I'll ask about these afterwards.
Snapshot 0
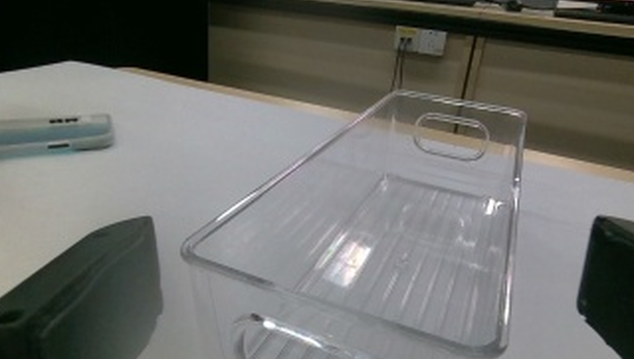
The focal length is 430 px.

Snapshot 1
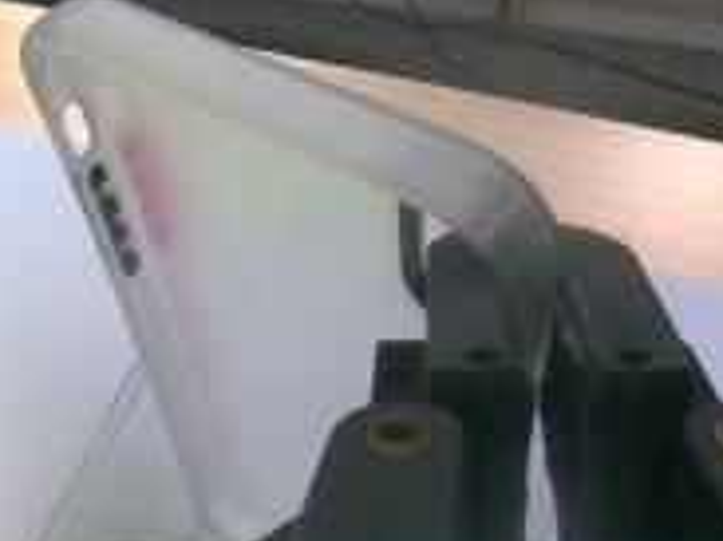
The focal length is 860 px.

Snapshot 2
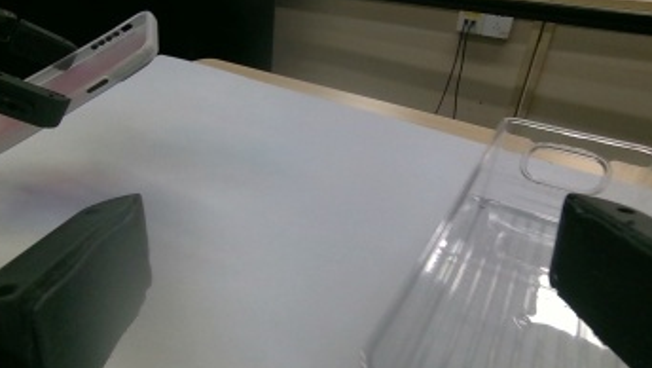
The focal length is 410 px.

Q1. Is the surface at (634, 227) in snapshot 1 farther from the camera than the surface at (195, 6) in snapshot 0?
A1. no

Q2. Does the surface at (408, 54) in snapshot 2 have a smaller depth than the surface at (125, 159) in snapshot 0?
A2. no

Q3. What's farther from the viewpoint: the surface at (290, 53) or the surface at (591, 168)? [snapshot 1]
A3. the surface at (290, 53)

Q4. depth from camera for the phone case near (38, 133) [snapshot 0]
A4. 0.384 m

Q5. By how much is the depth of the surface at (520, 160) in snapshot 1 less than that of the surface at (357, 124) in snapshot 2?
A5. 0.099 m

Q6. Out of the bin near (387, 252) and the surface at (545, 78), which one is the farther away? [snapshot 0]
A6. the surface at (545, 78)

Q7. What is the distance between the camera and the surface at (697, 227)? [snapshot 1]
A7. 0.343 m

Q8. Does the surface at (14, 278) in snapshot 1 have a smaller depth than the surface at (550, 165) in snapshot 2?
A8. yes

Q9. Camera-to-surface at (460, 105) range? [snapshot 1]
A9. 0.394 m

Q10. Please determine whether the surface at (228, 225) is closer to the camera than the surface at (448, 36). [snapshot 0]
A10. yes

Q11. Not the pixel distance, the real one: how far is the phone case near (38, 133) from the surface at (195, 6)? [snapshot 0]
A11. 1.100 m

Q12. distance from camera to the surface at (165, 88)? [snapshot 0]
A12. 0.574 m

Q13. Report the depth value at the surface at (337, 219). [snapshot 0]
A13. 0.275 m

